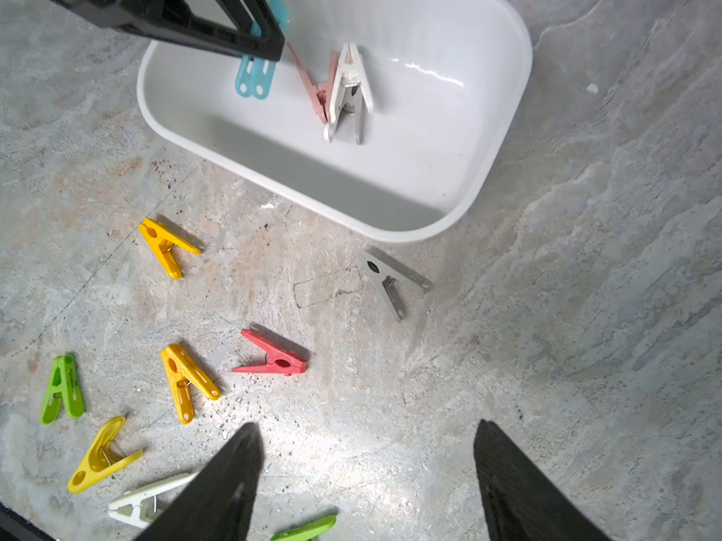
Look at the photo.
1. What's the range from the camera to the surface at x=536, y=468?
0.074 metres.
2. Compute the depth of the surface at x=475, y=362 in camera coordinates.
0.220 metres.
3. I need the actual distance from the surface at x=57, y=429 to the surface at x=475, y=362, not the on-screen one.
0.330 metres.
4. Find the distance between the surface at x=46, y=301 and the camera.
0.261 metres.
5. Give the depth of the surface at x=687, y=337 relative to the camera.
0.209 metres.
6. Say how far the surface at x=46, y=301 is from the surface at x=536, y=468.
0.365 metres.
